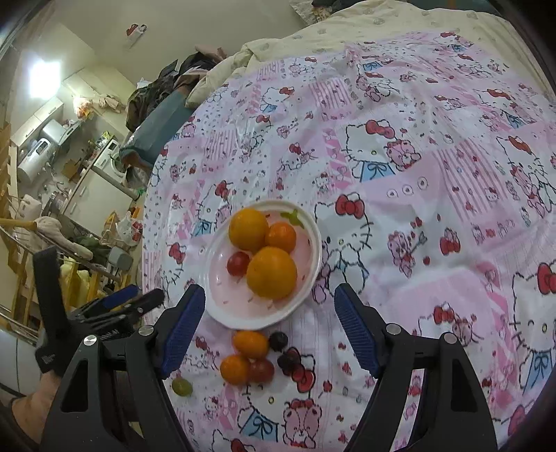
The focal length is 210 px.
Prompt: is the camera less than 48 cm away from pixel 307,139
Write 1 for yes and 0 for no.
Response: 1

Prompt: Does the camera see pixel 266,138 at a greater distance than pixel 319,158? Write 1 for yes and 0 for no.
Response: 1

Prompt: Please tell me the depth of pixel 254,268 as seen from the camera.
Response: 25.2 cm

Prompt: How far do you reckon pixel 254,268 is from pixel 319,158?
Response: 21.3 cm

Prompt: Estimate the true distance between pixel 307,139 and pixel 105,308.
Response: 42.7 cm

